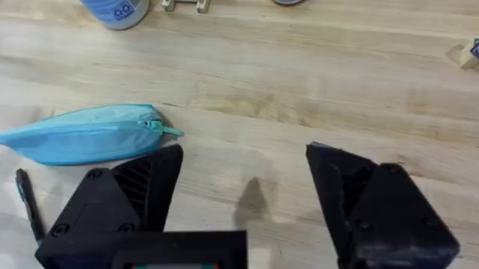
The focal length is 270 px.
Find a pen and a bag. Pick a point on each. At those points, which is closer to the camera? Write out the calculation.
Pen: at (29, 206), depth ≈ 43.2 cm
Bag: at (82, 134), depth ≈ 37.4 cm
Comparison: 37.4 < 43.2
Closer to the camera: bag
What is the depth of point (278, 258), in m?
0.363
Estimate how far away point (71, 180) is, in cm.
44.2
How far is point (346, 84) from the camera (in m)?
0.424
